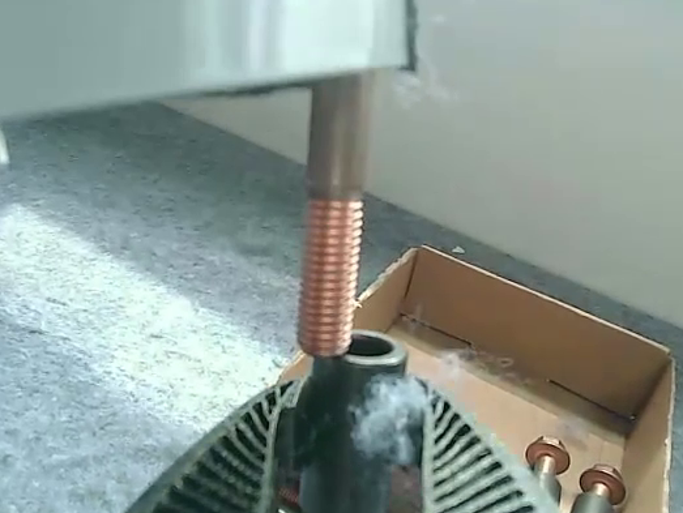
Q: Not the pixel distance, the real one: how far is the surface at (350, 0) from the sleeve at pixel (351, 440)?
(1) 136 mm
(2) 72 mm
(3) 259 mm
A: (2)
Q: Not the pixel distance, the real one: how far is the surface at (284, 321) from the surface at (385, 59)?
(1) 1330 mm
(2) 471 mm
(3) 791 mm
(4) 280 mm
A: (4)
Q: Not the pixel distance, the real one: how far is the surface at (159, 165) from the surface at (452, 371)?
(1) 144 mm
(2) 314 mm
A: (2)
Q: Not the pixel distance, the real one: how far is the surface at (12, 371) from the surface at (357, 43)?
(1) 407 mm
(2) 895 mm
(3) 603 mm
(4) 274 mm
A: (4)
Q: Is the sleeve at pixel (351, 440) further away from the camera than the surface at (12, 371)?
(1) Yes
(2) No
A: (2)
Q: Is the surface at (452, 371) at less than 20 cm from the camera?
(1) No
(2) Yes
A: (1)
